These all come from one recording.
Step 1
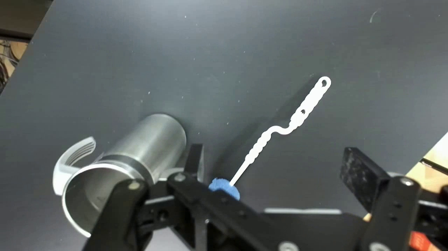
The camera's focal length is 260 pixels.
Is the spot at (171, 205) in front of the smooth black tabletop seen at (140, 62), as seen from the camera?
yes

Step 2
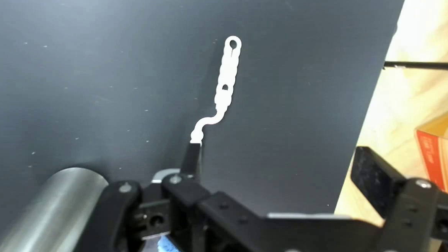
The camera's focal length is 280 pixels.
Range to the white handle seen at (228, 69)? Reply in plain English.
Approximately 408 mm.

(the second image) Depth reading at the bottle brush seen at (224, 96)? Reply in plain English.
It's roughly 412 mm from the lens.

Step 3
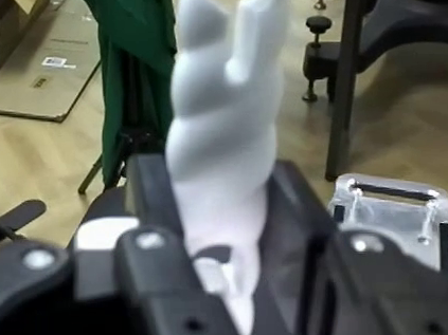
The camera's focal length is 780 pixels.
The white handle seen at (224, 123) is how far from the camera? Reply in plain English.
Roughly 160 mm from the viewpoint.

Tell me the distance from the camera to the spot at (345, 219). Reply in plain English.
Close to 936 mm.

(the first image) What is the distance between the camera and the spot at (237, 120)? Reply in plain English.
About 476 mm from the camera.

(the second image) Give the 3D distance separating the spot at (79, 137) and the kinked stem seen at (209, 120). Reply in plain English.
That's roughly 184 mm.

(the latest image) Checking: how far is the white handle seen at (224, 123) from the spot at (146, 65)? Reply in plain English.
Around 1484 mm, point to point.

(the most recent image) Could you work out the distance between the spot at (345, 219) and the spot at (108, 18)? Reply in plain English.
Straight line: 730 mm.

